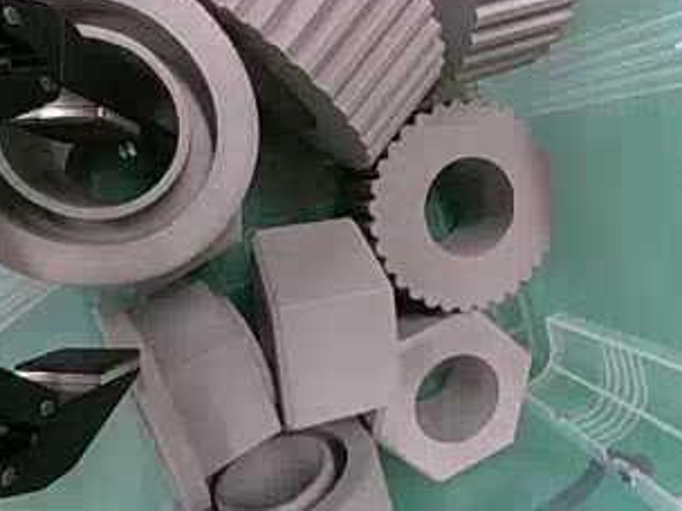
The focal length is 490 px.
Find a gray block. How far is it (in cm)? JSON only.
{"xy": [328, 305], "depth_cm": 18.9}
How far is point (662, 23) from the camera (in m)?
0.176
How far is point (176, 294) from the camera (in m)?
0.209
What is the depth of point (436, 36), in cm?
17.6
